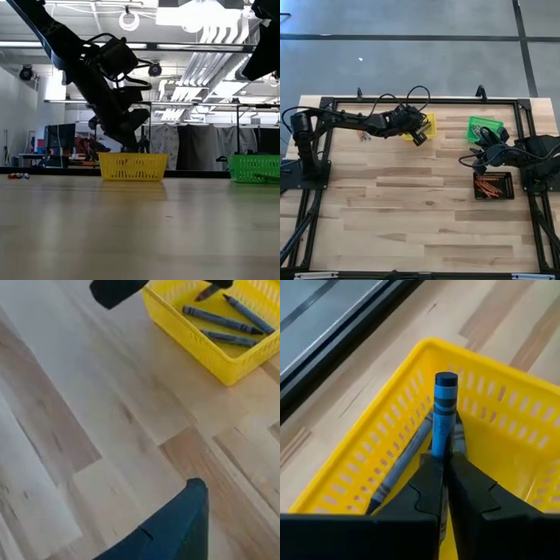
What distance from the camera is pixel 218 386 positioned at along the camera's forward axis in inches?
14.05

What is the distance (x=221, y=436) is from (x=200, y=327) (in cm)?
13.4

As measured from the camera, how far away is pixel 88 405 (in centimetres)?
36.5

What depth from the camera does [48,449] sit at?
1.132ft

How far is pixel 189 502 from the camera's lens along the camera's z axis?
8.6 centimetres

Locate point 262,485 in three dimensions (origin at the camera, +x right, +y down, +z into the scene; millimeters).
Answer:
(103, 56, 297)

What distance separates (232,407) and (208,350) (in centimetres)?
5.9

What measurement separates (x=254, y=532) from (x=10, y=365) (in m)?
0.286

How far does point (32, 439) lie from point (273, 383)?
23.0 cm

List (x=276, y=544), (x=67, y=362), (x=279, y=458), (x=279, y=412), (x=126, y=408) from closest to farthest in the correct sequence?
(x=276, y=544) → (x=279, y=458) → (x=279, y=412) → (x=126, y=408) → (x=67, y=362)

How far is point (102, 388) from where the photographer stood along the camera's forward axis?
0.373 meters

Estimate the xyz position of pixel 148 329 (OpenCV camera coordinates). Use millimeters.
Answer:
(10, -98, 408)

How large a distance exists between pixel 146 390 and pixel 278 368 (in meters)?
0.135

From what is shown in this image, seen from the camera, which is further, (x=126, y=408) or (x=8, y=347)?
(x=8, y=347)

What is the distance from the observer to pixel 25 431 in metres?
0.358

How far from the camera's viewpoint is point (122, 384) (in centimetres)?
37.3

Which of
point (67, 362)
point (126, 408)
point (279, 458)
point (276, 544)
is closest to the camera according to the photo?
point (276, 544)

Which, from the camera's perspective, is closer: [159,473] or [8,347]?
[159,473]

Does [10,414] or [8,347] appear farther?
[8,347]

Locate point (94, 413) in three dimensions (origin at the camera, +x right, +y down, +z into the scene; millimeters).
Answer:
(-40, -6, 359)

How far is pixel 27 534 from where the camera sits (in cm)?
30.7

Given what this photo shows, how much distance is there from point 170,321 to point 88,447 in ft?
0.467

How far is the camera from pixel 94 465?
33.0 cm
